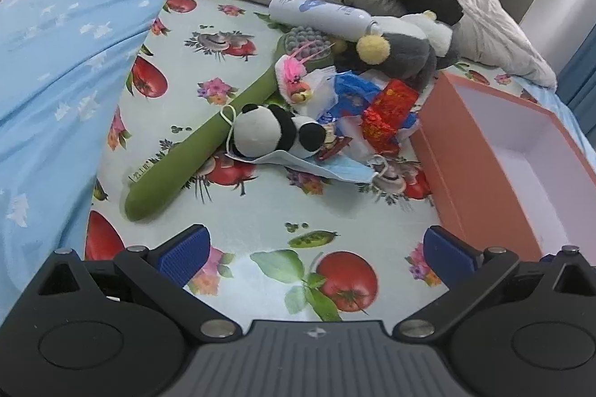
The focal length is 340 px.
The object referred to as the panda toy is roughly 0.107 meters long.
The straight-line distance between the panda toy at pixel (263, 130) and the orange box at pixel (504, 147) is 0.497 meters.
